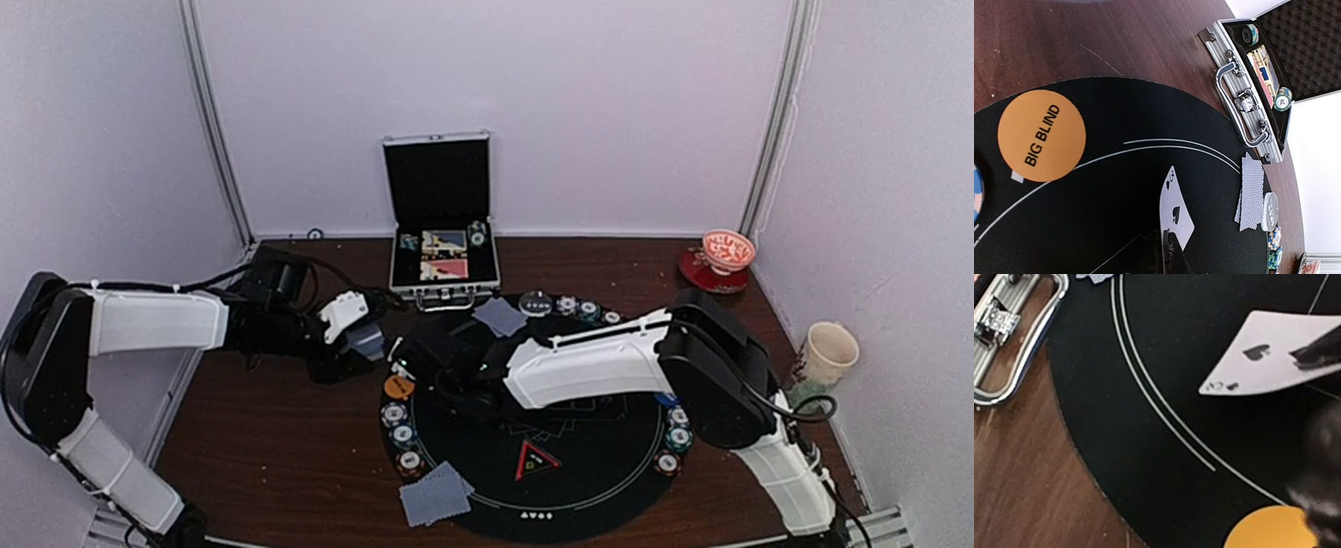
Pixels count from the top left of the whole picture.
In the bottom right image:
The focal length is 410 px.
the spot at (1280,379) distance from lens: 0.18 m
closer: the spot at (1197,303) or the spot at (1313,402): The spot at (1313,402)
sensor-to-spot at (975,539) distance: 0.21 m
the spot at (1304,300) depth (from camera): 0.21 m
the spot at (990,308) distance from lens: 0.24 m
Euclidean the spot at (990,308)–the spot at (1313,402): 0.19 m
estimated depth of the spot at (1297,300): 0.21 m
